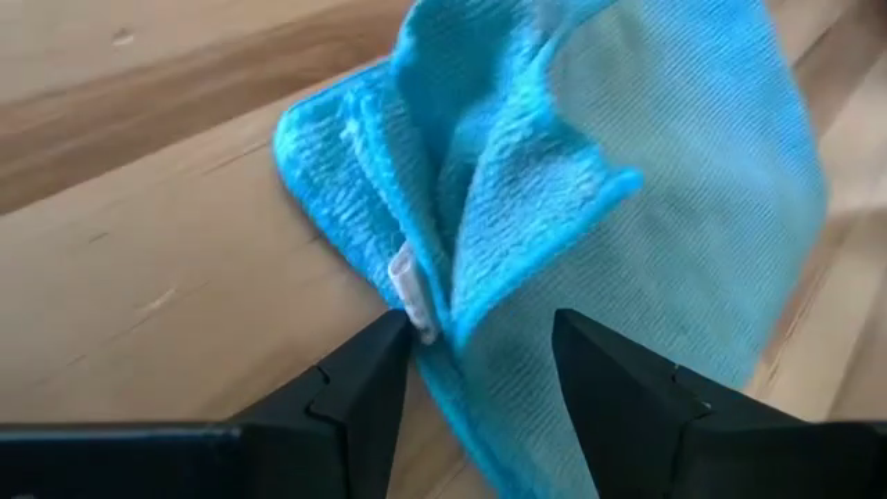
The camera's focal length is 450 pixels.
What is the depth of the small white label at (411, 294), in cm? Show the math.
Physical size ≈ 2.1 cm
Edge pixels: (396, 253), (430, 343)
Size in the image = √((430 − 396)² + (343 − 253)²) = 96 px
Distance = focal length × physical size ÷ size in the image = 450 × 2.1 ÷ 96 = 9.8 cm
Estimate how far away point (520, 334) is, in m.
0.114
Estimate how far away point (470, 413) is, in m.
0.106
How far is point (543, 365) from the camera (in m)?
0.117
